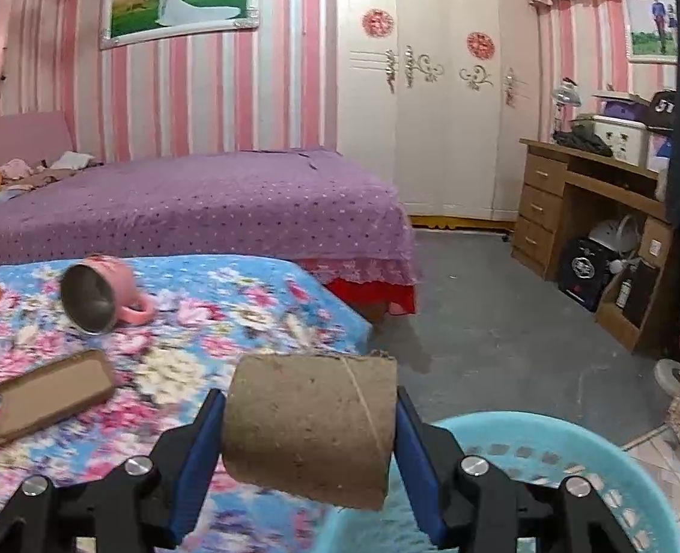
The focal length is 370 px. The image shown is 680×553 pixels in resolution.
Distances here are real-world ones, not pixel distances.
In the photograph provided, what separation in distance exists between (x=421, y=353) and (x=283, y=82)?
2.38 meters

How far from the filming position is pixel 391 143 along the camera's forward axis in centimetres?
232.4

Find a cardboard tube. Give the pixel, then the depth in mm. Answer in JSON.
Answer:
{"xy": [310, 431], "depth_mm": 100}

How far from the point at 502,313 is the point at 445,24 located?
196.0 centimetres

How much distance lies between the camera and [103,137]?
2485 millimetres

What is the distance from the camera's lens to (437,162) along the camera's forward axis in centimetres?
242.1

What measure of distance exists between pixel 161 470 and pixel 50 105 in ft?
11.45

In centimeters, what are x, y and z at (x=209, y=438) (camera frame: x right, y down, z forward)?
(-3.4, 4.3, 8.8)

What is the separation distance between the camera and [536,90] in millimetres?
2293

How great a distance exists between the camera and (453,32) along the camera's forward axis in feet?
6.80

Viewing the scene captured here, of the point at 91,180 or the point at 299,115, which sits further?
the point at 299,115

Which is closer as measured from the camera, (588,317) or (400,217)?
(400,217)

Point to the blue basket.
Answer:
[639, 510]

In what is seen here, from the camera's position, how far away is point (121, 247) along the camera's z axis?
95.8cm

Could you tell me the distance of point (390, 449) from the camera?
0.10m

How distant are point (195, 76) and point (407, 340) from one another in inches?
100.52

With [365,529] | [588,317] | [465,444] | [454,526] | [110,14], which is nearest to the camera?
[454,526]

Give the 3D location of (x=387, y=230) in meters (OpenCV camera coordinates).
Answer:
(0.136, -0.132, 1.052)

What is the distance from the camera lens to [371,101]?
2194 millimetres
